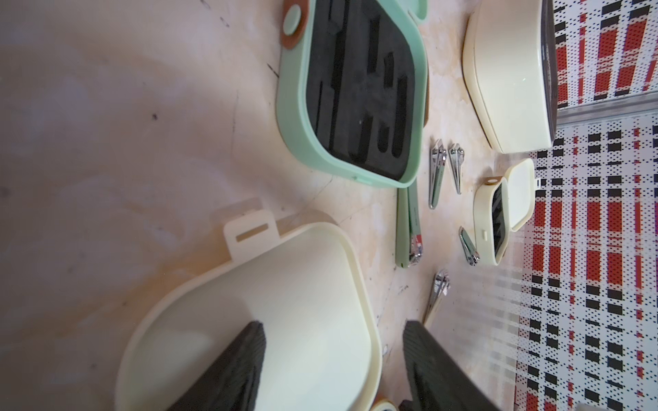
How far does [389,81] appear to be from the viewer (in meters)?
0.151

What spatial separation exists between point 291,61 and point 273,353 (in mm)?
121

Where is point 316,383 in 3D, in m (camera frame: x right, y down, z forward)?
(-0.007, 0.087, 0.118)

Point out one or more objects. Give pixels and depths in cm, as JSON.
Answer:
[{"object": "lid", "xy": [284, 320], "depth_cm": 10.9}, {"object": "green-handled clipper", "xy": [410, 224], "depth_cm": 17.6}, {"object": "mint green case", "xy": [292, 116], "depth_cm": 9.8}]

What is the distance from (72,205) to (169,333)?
0.046m

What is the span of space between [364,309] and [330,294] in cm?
3.0

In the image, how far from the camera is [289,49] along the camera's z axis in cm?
10.2

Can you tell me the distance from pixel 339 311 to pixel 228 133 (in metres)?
0.104

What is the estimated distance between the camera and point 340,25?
11.8 centimetres

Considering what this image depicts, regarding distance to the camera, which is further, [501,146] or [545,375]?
[545,375]

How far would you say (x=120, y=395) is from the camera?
2.76 inches

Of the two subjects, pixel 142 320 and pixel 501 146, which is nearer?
pixel 142 320

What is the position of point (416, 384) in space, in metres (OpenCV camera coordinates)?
(0.031, 0.061, 0.082)

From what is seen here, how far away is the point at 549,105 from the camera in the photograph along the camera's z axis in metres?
0.267

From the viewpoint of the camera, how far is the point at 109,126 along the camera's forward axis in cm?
6.9

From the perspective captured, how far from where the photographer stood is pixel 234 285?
9.4 cm

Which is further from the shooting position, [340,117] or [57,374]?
[340,117]

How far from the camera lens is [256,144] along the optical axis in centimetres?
10.0
